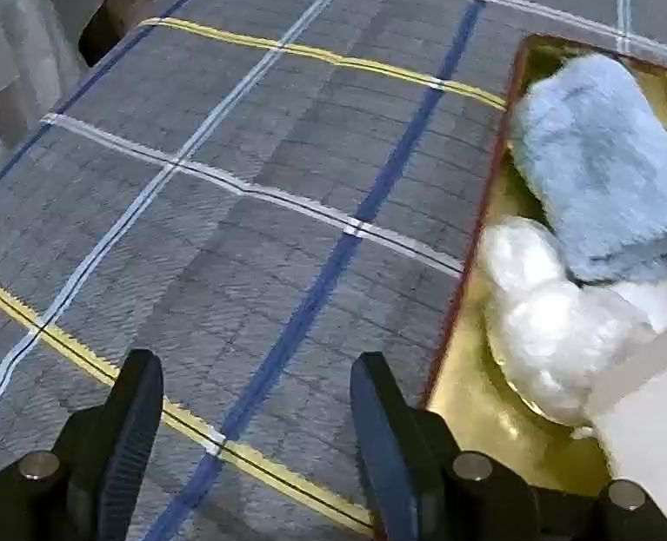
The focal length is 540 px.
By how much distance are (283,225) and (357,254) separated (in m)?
0.04

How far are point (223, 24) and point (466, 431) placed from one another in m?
0.30

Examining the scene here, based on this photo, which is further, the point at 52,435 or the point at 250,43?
the point at 250,43

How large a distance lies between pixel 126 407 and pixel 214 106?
22.9 centimetres

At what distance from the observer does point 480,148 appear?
25.6 cm

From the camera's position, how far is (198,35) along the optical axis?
0.33 metres

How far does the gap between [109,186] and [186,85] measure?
0.08 meters

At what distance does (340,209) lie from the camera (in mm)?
242

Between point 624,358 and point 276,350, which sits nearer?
point 624,358

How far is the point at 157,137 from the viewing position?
10.88 inches

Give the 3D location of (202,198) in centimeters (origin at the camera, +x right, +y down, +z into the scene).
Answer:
(-6.3, -3.5, 25.0)

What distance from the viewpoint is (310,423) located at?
19.2 cm

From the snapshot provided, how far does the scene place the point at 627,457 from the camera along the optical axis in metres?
0.13

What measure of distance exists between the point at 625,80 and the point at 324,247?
155 millimetres

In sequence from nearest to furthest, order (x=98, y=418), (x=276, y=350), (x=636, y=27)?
(x=98, y=418)
(x=276, y=350)
(x=636, y=27)

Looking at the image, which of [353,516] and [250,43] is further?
[250,43]

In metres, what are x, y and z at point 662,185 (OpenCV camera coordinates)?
(0.119, -0.027, 0.164)

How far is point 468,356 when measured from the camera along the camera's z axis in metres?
0.20

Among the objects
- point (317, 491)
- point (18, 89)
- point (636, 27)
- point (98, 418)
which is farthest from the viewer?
point (18, 89)

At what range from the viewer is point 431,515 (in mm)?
75

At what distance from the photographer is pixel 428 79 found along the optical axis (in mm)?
285

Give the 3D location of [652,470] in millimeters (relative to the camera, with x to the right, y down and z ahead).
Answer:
(94, 59, 127)

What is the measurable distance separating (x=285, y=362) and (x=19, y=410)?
0.385 ft
